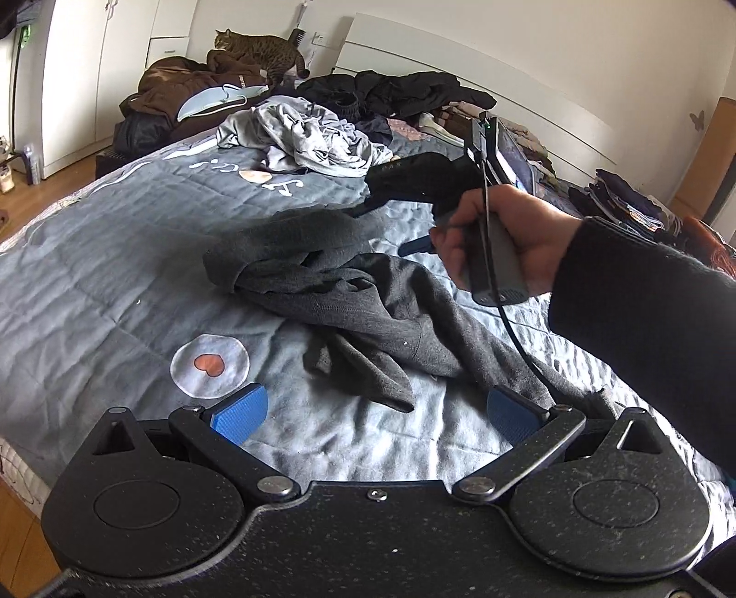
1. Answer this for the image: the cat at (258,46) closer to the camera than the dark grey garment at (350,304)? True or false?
false
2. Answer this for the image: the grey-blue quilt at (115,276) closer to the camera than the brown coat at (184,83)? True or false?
true
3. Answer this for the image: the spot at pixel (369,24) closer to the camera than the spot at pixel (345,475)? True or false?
false
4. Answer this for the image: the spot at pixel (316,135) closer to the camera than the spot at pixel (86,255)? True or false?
false
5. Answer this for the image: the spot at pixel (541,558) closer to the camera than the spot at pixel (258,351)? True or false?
true
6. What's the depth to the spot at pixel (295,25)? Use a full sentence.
The spot at pixel (295,25) lies at roughly 1.466 metres from the camera.
